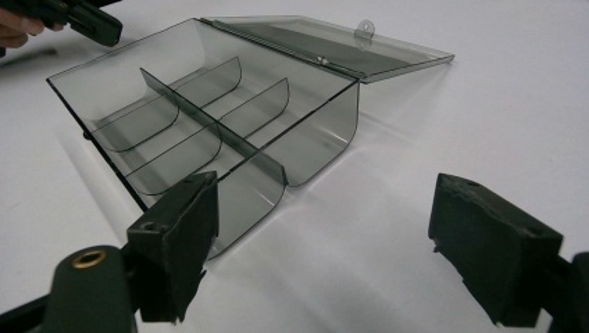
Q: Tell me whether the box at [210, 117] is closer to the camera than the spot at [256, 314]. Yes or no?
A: no
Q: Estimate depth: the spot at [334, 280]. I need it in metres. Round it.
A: 0.14 metres
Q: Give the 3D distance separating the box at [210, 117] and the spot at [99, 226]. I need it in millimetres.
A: 91 millimetres
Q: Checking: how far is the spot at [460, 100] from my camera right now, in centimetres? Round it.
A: 21 centimetres
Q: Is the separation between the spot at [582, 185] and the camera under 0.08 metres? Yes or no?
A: no
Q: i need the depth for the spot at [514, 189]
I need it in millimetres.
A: 156 millimetres
